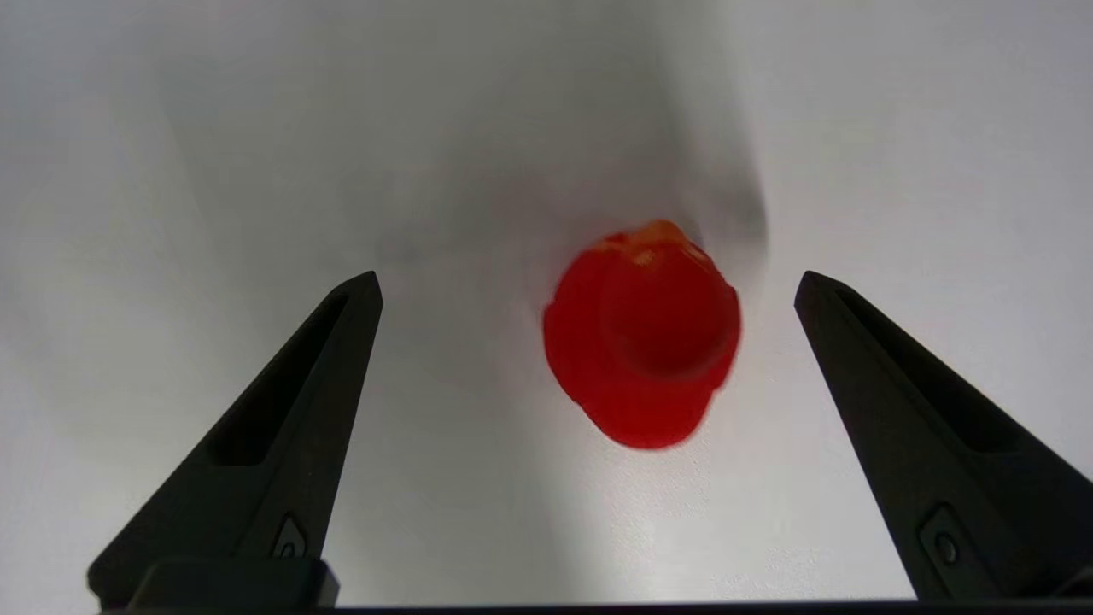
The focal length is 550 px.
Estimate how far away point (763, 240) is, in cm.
14.1
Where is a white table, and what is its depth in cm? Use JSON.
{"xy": [213, 155], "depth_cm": 12.4}
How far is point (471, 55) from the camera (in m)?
0.126
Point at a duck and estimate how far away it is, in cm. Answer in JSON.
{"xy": [642, 336], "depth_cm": 10.1}
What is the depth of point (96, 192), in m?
0.122
